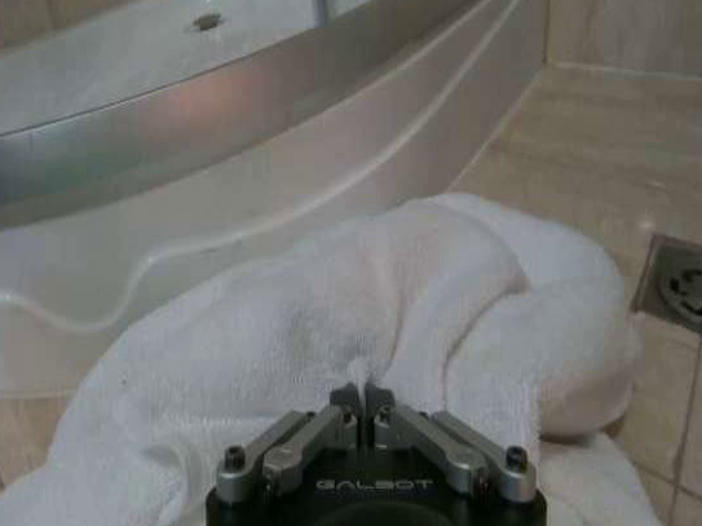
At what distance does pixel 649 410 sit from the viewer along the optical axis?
32.6cm

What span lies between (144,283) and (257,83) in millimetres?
180

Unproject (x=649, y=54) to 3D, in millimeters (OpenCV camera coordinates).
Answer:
(453, -237, 644)

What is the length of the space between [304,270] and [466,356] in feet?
0.333

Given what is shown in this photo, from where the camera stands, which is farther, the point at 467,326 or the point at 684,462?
the point at 684,462

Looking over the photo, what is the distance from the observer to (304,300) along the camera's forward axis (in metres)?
0.249

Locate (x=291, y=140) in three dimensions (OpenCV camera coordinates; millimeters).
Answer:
(-58, -90, 407)

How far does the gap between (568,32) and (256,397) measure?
27.86 inches

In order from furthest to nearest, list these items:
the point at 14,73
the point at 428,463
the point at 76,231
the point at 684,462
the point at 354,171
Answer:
the point at 14,73, the point at 354,171, the point at 76,231, the point at 684,462, the point at 428,463

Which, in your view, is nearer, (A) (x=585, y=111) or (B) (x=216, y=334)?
(B) (x=216, y=334)

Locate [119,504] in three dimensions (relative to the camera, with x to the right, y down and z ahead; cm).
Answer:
(-12.6, 9.9, 22.4)

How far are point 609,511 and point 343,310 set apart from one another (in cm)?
15.9

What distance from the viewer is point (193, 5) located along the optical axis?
100.1 centimetres

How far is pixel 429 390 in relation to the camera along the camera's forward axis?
221mm

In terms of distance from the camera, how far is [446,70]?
53.6 cm

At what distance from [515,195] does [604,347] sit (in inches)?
12.31

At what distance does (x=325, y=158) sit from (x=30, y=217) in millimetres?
273

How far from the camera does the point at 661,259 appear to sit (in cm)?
42.0

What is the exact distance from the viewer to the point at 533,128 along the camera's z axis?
612mm

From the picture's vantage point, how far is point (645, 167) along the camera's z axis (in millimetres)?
515

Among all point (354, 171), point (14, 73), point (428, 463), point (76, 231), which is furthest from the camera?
point (14, 73)

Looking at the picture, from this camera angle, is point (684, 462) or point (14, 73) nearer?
point (684, 462)

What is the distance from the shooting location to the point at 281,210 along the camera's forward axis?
0.421 meters
